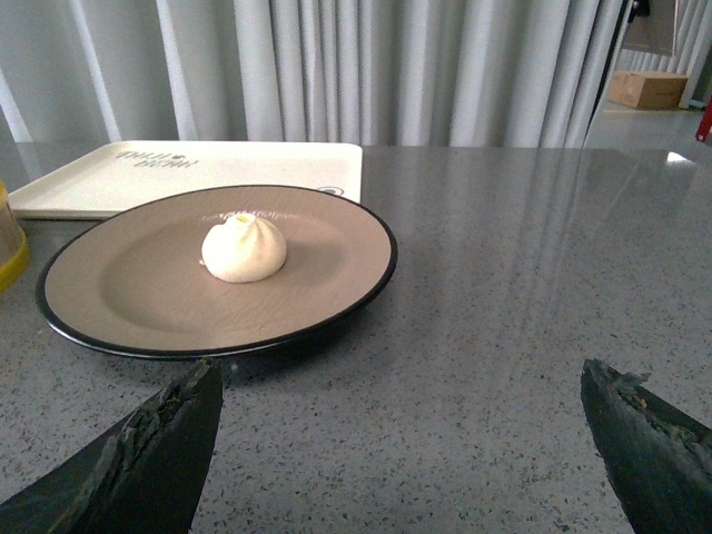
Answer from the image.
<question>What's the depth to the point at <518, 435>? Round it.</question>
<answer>The point at <518, 435> sits about 22 centimetres away.</answer>
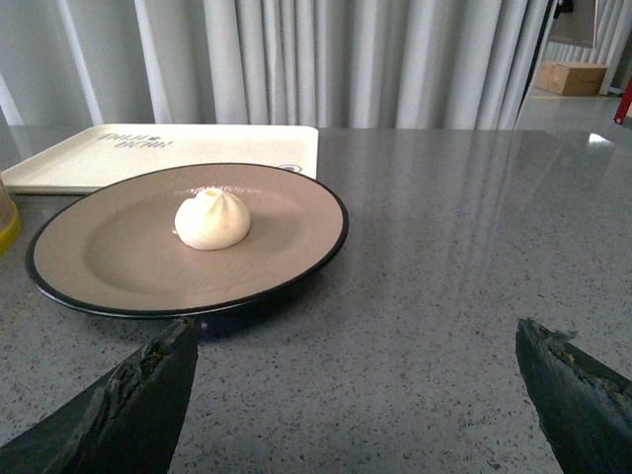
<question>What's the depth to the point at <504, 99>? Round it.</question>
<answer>The point at <504, 99> sits about 70 centimetres away.</answer>
